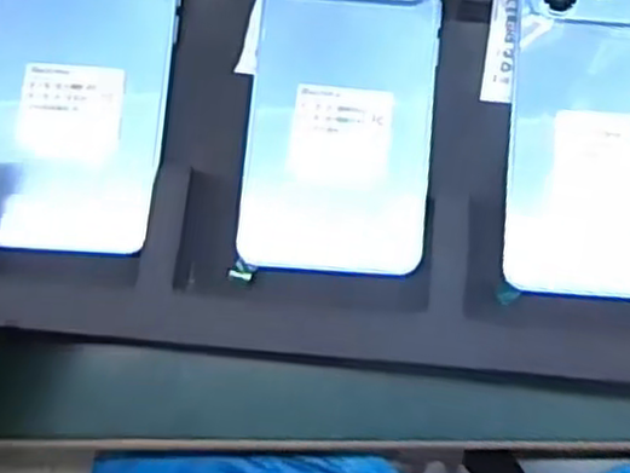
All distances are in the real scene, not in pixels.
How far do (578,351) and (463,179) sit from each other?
0.084m

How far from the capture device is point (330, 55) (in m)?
0.367

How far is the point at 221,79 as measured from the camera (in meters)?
0.375

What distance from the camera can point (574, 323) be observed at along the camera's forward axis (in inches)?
13.19

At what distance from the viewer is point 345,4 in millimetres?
368

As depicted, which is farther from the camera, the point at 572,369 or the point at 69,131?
the point at 69,131

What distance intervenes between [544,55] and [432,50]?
0.048m

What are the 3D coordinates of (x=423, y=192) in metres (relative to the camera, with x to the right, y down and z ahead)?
(0.045, -0.018, 0.353)

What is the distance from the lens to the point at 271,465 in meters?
0.522

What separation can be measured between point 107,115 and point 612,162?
21.3 centimetres

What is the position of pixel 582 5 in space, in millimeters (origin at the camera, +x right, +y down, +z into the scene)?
(115, -100, 352)

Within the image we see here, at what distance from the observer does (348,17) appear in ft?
1.206

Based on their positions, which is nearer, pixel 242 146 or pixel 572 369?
pixel 572 369

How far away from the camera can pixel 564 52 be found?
35.3 cm

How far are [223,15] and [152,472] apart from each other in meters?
0.317

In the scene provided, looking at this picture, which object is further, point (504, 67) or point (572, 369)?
point (504, 67)

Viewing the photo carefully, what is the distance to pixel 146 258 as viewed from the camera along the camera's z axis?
0.352m

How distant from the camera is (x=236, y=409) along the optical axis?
1.406 ft

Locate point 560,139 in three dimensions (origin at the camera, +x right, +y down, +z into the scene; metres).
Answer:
(0.104, -0.041, 0.350)

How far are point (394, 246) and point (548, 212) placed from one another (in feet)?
0.216
